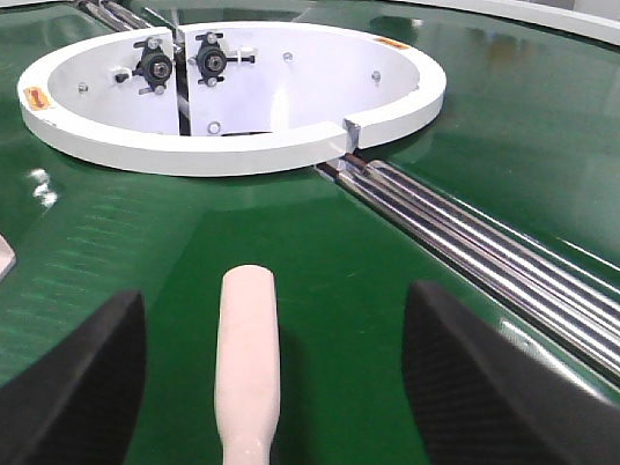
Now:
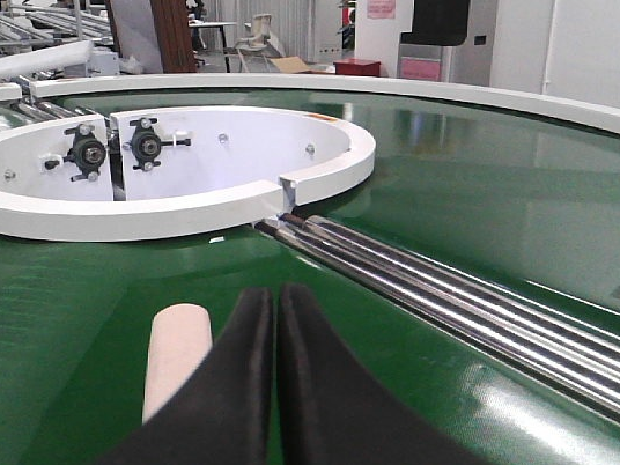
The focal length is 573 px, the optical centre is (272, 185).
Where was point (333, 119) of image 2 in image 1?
[403, 46]
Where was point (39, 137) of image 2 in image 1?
[110, 50]
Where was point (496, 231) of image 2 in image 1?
[560, 192]
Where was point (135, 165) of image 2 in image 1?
[200, 80]
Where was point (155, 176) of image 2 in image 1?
[219, 91]
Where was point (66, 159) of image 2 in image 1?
[135, 72]
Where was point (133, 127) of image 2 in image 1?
[199, 42]
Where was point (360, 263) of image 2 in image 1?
[418, 217]
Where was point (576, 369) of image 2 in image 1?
[618, 352]
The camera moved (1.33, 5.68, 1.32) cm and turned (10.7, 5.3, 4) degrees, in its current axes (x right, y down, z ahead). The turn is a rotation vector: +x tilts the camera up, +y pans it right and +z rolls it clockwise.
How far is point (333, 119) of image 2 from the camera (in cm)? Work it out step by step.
Same point in image 1: (403, 46)
Lens distortion: small
Corrected for the turn = (403, 46) rotated by (-10.7, -5.3, -4) degrees = (339, 150)
Disparity in y = 150 − 119 = 31 px
Pixels from centre = 150 − 185 = -35 px
Depth = (focal length × move down − pixels from centre × move ahead) ÷ disparity = (573 × 5.68 − (-35) × 1.32) ÷ 31 = (3254.64 − (-46.2)) ÷ 31 = 3300.84 ÷ 31 = 106.5 cm
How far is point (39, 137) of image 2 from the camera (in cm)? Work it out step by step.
Same point in image 1: (110, 50)
Lens distortion: small
Corrected for the turn = (110, 50) rotated by (-10.7, -5.3, -4) degrees = (50, 170)
Disparity in y = 170 − 137 = 33 px
Pixels from centre = 170 − 185 = -15 px
Depth = (focal length × move down − pixels from centre × move ahead) ÷ disparity = (573 × 5.68 − (-15) × 1.32) ÷ 33 = (3254.64 − (-19.8)) ÷ 33 = 3274.44 ÷ 33 = 99.2 cm
